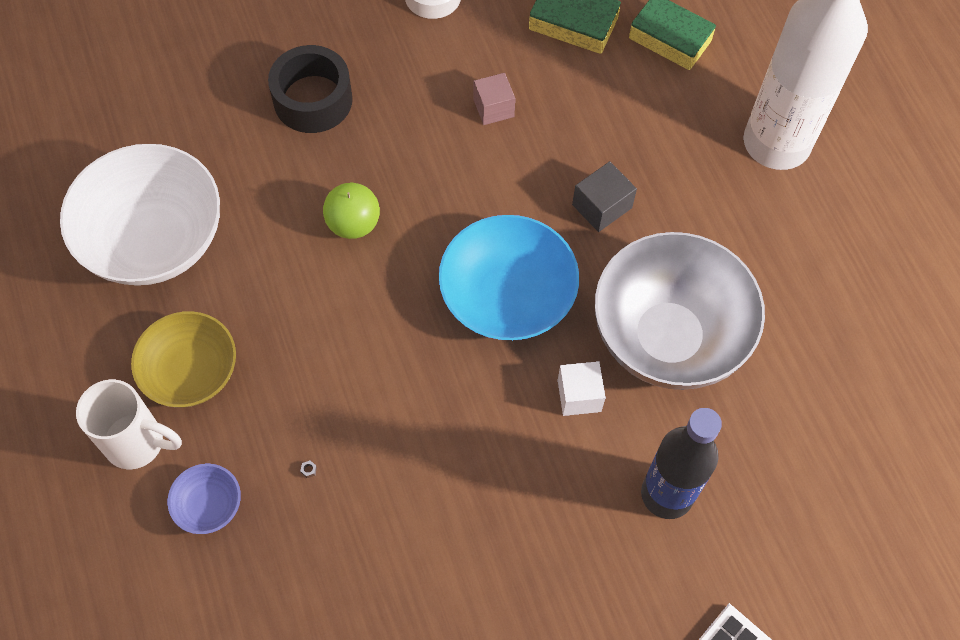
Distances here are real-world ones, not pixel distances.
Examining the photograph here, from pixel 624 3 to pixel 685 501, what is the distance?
721mm

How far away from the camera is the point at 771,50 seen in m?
1.59

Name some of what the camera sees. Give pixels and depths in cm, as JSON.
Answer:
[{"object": "bowl", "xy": [183, 359], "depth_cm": 139.1}, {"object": "bottle", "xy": [682, 466], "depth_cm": 118.2}]

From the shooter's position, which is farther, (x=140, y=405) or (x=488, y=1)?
(x=488, y=1)

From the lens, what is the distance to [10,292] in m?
1.43

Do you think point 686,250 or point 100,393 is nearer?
point 100,393

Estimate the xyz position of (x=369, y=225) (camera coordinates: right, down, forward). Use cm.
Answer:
(-13.3, -11.3, 143.0)

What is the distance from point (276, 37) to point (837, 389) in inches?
33.53

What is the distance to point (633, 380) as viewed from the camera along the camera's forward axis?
139.1cm

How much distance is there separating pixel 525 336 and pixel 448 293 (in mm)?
108

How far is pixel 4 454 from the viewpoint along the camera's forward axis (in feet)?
4.41

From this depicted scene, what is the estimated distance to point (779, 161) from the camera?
1.50m

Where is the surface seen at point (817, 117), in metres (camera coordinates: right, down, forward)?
(0.401, -0.240, 1.414)

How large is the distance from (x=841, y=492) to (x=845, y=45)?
0.49 m

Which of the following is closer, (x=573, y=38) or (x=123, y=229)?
(x=123, y=229)

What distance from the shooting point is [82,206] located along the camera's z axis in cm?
143.5

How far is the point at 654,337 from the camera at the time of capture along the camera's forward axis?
4.625ft

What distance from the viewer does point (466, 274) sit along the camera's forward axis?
1436 mm
